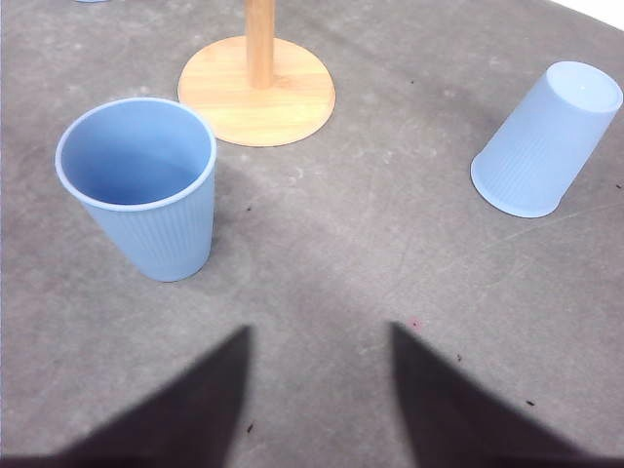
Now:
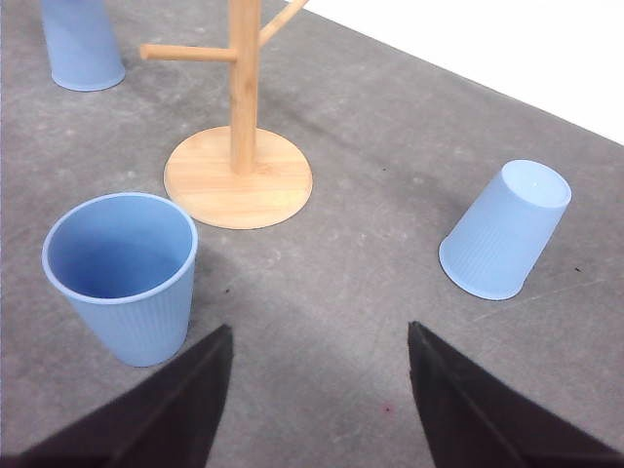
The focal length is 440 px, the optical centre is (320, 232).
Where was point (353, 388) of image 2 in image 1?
[379, 304]
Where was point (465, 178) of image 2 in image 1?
[501, 91]
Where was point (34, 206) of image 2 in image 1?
[47, 123]
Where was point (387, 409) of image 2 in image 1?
[414, 324]
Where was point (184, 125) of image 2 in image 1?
[197, 36]
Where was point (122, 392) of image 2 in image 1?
[149, 305]
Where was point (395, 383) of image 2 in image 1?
[422, 299]
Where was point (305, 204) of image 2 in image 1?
[328, 120]
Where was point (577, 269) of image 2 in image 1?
[618, 186]
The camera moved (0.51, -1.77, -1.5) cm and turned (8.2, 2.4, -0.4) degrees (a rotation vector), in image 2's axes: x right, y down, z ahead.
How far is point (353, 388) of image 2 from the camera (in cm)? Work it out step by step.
Match in image 1: (379, 304)
Lens distortion: small
With the camera's turn undone = (379, 304) rotated by (-8.2, -2.4, 0.4) degrees = (361, 371)
Disparity in y = 371 − 388 = -17 px
Pixels from centre = 371 − 232 = 139 px
Depth = (focal length × move down − pixels from centre × move ahead) ÷ disparity = (440 × (-1.77) − 139 × (-1.5)) ÷ (-17) = (-778.8 − (-208.5)) ÷ (-17) = -570.3 ÷ (-17) = 33.5 cm
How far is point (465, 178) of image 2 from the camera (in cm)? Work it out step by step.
Match in image 1: (501, 91)
Lens distortion: small
With the camera's turn undone = (501, 91) rotated by (-8.2, -2.4, 0.4) degrees = (475, 161)
Disparity in y = 161 − 178 = -17 px
Pixels from centre = 161 − 232 = -71 px
Depth = (focal length × move down − pixels from centre × move ahead) ÷ disparity = (440 × (-1.77) − (-71) × (-1.5)) ÷ (-17) = (-778.8 − 106.5) ÷ (-17) = -885.3 ÷ (-17) = 52.1 cm
